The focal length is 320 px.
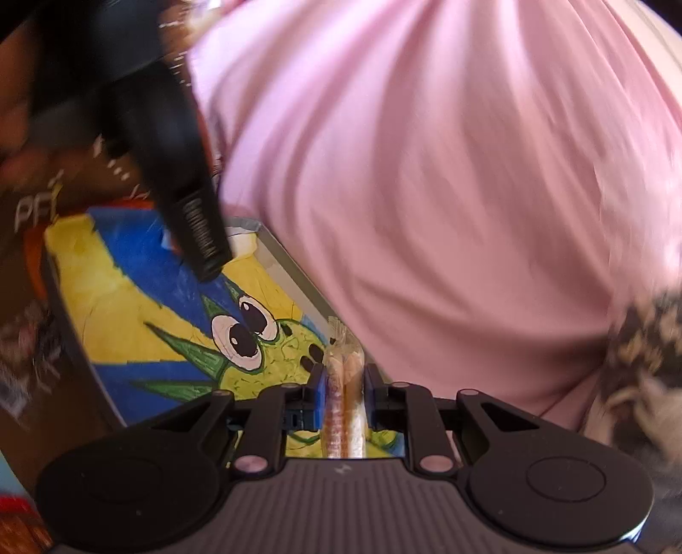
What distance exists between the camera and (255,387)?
228 millimetres

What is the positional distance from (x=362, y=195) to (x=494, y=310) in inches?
8.20

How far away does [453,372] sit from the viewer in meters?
0.364

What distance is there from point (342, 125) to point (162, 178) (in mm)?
322

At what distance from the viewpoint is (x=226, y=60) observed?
321 millimetres

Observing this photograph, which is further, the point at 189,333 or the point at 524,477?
the point at 189,333

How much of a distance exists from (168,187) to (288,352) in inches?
8.93

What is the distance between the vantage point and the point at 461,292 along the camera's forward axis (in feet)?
1.147

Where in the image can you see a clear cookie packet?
[344,384]

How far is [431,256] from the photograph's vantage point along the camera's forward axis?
1.151 ft

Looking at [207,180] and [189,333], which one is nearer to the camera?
[207,180]

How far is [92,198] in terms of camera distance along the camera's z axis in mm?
174

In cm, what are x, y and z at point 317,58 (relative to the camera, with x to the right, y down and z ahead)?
(-3.3, -29.6, 31.2)

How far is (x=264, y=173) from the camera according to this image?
0.344 metres

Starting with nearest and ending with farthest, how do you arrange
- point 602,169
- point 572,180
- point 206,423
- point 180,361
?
point 206,423
point 180,361
point 602,169
point 572,180

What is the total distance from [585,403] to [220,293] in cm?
51.8

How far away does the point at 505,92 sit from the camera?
320mm

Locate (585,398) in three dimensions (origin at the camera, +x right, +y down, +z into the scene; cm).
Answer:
(37.5, 15.8, 36.7)
